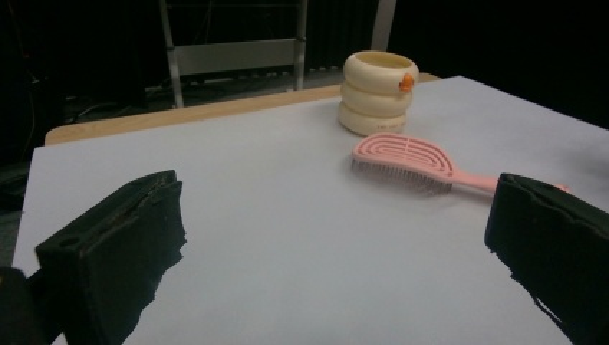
Prompt: Which of the spot at pixel column 259, row 173 or the spot at pixel column 306, row 147 is the shorter distance from the camera?
Response: the spot at pixel column 259, row 173

Prompt: Depth check: which is nearer the camera, the spot at pixel column 526, row 331 or the spot at pixel column 315, row 184?
Response: the spot at pixel column 526, row 331

Prompt: i need the depth for the spot at pixel column 448, row 190
Round it.
Response: 36 cm

Prompt: How far does the spot at pixel column 102, row 186 lie from the point of view of this shot? Round it.
Response: 32 cm

Prompt: please estimate depth for the spot at pixel column 168, row 316
Round it.
Response: 22 cm

Prompt: How distant is the spot at pixel column 259, row 173 from the spot at pixel column 315, row 184? Round it.
Response: 7 cm

Prompt: Can you estimate how far the spot at pixel column 168, row 316 is from the spot at pixel column 526, row 331? Round it.
Response: 26 cm

